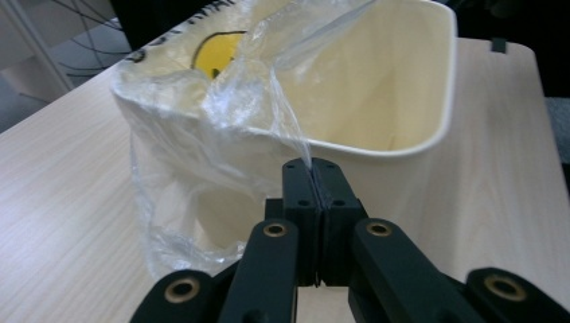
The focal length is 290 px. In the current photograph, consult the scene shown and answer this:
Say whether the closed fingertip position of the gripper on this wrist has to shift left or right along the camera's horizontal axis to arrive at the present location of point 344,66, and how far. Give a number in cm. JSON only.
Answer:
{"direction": "right", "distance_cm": 4.2}

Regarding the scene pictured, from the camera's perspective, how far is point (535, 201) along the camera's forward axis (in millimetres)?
247

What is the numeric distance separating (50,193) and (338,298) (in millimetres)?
293

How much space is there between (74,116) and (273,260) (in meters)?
0.43

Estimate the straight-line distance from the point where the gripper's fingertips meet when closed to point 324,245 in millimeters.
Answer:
38

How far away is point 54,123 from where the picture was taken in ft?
1.23

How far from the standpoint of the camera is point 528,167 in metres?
0.27

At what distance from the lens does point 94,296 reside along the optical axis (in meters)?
0.21

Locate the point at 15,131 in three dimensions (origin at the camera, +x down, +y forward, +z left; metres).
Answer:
(-0.039, 0.370, 0.344)

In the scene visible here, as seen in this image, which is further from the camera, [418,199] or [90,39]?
[90,39]

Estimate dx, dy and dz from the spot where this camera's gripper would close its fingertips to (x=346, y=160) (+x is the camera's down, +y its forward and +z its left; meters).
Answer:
(-0.008, 0.000, -0.014)

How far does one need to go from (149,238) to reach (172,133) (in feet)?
0.45

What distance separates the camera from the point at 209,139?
0.13 m

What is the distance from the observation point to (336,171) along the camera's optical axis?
0.10 m

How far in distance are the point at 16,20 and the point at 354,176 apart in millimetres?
1717

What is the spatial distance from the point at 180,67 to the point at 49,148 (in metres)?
0.26

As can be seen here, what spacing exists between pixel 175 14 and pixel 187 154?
143.9 centimetres

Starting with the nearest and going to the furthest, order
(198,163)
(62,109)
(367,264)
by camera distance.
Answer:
1. (367,264)
2. (198,163)
3. (62,109)

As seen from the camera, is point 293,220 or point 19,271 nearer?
point 293,220

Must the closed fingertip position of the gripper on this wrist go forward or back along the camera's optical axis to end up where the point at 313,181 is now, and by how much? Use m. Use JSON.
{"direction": "back", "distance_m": 0.020}

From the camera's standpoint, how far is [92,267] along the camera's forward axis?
0.758 ft

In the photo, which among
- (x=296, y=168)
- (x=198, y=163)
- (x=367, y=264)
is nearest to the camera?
(x=367, y=264)

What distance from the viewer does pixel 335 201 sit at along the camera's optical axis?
7.9 cm

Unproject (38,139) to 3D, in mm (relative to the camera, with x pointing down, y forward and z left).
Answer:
(-28, 354, 302)

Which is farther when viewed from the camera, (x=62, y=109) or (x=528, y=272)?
(x=62, y=109)

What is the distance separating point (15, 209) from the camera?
27.8cm

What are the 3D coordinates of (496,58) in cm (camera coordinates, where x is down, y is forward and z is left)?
(-14.7, 41.2, -30.2)
